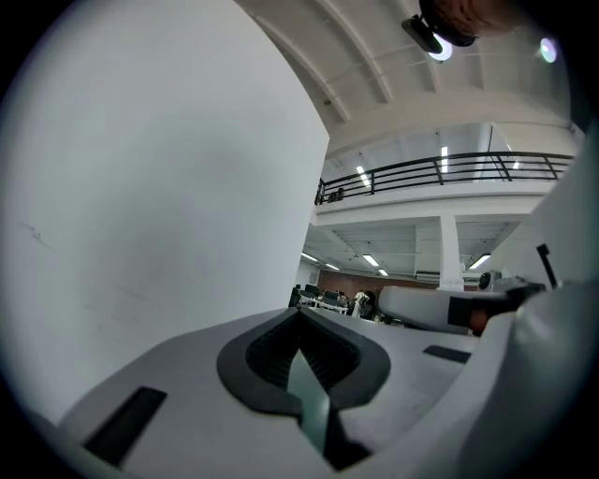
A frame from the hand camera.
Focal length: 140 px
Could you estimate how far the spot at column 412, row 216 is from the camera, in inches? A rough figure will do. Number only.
67
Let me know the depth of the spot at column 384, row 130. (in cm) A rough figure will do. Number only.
263
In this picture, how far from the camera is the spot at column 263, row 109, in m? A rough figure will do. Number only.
0.41
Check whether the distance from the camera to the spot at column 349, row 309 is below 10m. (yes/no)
Yes
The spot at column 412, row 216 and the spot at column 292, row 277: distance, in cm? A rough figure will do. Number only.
211
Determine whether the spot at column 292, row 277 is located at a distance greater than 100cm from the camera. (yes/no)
No
